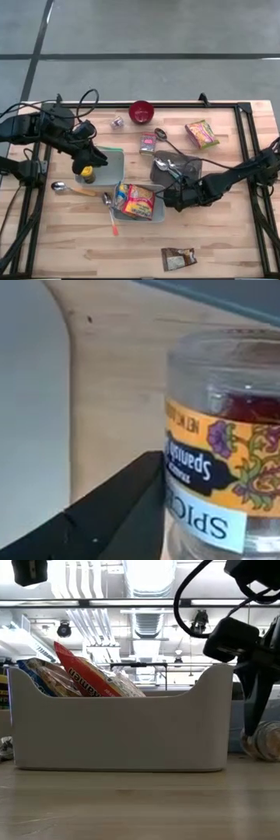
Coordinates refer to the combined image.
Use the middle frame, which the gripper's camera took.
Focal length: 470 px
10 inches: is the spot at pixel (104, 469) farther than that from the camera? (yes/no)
no
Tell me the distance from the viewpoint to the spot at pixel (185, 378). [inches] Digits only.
3.3
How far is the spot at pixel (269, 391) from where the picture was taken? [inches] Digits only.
3.0
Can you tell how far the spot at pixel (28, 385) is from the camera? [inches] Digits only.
4.9
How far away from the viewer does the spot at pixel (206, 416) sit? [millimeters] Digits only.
81
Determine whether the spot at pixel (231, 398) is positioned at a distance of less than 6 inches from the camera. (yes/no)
yes
